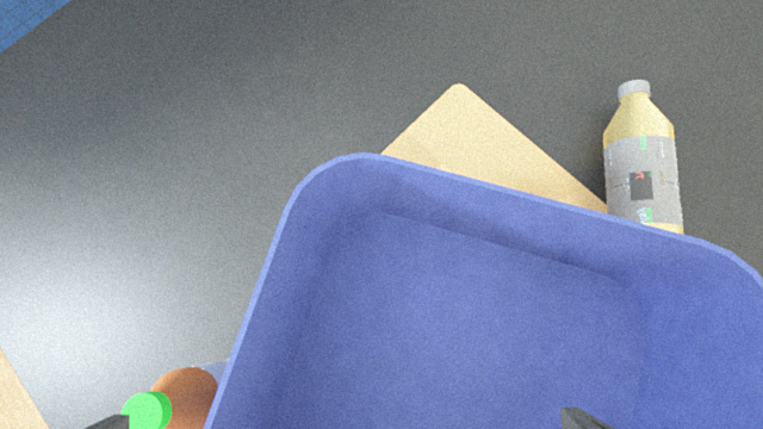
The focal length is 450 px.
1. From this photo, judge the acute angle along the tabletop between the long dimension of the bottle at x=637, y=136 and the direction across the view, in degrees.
87 deg
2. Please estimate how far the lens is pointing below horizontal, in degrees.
76 deg
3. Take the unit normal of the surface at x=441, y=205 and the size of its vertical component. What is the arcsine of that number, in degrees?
0 deg
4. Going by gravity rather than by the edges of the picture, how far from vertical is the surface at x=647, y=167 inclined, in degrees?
77 deg
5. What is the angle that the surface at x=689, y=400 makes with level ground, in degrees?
90 deg
